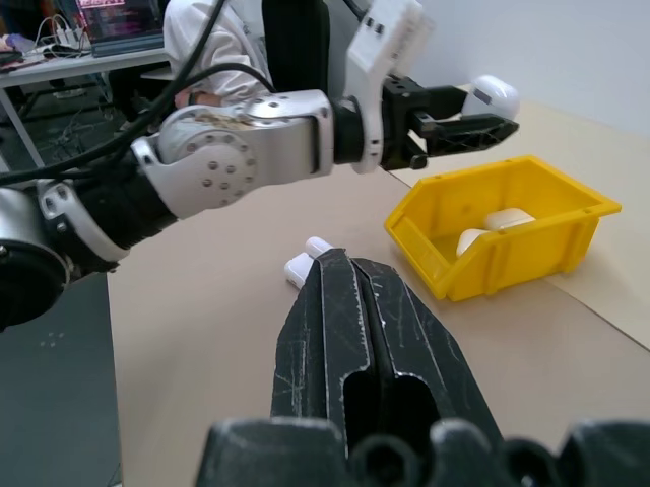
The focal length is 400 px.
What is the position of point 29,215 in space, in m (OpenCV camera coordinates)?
(-0.179, -0.017, 0.244)

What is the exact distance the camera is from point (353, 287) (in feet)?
0.240

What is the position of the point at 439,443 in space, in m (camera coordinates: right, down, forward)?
(0.015, 0.025, 0.050)

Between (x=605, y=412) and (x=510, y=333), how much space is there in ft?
0.266

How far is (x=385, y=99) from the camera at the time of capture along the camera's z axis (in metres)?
0.288

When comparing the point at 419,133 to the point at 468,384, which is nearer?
the point at 468,384

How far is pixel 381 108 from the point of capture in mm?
288

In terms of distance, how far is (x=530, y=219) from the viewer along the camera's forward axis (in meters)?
0.403

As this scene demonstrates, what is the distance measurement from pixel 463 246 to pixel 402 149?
0.143m

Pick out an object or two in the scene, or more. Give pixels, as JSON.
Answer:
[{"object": "person", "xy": [233, 43]}]

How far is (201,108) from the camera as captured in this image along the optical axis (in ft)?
0.867

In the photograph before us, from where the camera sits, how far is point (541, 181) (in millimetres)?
409

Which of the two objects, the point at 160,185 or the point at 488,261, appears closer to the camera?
the point at 160,185

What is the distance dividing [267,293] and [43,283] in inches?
7.59

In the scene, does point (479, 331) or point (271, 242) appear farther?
point (271, 242)

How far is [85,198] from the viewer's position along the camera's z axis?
250mm

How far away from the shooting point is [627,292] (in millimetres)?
359

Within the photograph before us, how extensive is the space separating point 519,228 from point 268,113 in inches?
8.87
